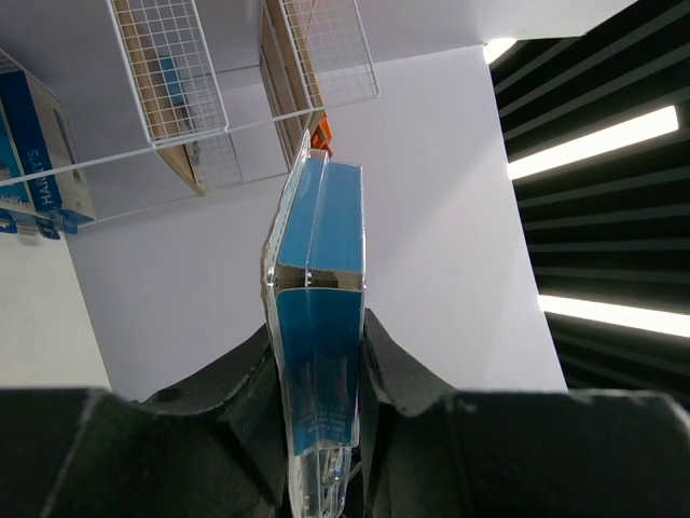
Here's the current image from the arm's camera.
Which is the more faraway one, the point at column 129, row 300 or the point at column 358, row 294? Of the point at column 129, row 300 and the point at column 358, row 294, the one with the larger depth is the point at column 129, row 300.
Could you estimate how far the point at column 252, row 302 is from the camera in cm? No need to be exact. In camera coordinates, the point at column 252, row 302 has a depth of 86cm.
Tell me the distance between the point at column 681, row 194 and the point at column 129, row 300. Answer in cm. No need to be exact. The estimated distance from the point at column 129, row 300 to the point at column 681, row 194 is 223cm.
